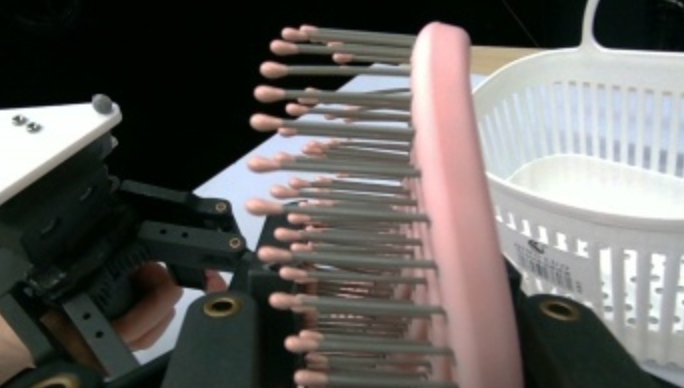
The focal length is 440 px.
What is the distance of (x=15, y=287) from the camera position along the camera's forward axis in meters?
0.167

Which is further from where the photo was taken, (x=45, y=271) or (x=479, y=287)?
(x=45, y=271)

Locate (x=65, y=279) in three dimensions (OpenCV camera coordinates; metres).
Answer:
(-0.114, 0.035, 0.171)

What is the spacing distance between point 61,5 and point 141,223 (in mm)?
853

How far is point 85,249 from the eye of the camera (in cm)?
18.1

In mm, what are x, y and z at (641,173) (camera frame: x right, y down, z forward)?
(170, -12, 255)

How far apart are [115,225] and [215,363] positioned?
157 millimetres

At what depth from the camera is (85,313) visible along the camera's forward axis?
0.167 meters

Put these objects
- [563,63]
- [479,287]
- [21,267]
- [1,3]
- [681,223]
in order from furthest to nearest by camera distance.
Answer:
[1,3]
[563,63]
[21,267]
[681,223]
[479,287]

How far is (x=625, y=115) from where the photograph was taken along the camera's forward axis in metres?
0.245

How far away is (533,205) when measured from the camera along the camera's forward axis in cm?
17.7

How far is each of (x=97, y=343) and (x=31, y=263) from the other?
1.77 inches

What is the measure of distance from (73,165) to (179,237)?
0.173 feet

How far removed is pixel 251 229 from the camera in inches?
16.31

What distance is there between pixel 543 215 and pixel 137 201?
18.1cm

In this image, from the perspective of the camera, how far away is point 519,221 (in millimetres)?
194

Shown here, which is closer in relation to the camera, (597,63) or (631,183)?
(597,63)

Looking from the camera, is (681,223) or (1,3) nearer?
(681,223)

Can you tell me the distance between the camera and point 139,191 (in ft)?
0.671

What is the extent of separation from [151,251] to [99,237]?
0.023 metres

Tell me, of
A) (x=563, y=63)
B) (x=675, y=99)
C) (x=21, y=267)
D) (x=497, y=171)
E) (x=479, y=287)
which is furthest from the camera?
(x=497, y=171)

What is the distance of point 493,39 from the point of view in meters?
1.371

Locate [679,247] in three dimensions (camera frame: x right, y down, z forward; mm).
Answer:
(112, 18, 149)
